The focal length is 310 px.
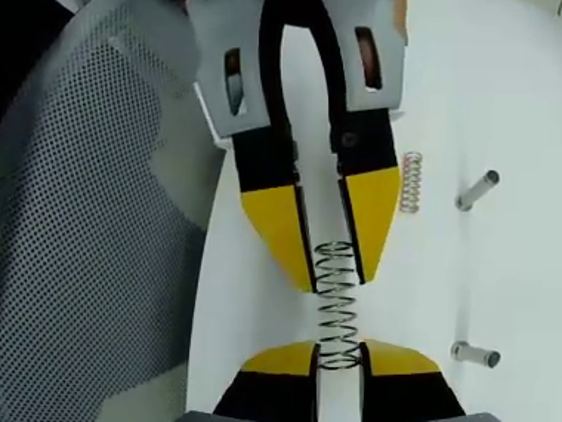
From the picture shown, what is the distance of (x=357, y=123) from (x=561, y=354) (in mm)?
287

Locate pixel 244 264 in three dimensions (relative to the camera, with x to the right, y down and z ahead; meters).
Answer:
(-0.030, 0.043, 0.251)

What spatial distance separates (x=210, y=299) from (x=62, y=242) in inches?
5.01

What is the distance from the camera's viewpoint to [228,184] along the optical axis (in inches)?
10.84

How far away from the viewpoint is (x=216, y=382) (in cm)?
22.4

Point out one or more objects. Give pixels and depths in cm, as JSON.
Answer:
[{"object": "pins", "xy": [476, 190], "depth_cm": 20.4}]

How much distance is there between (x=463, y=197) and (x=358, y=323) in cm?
13.5

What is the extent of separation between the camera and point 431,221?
23.8 cm

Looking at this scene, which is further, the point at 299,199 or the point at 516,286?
the point at 516,286

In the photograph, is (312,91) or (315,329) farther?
(312,91)

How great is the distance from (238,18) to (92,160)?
0.527ft

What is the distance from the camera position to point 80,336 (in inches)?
7.50

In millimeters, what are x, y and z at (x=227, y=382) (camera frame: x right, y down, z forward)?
(-48, 137, 223)

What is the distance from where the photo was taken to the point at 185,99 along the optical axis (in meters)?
0.270

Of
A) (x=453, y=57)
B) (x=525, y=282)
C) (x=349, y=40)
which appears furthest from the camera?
(x=453, y=57)

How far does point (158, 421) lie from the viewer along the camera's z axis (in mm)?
230

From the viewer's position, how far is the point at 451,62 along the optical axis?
0.287 metres

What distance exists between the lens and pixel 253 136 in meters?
0.115
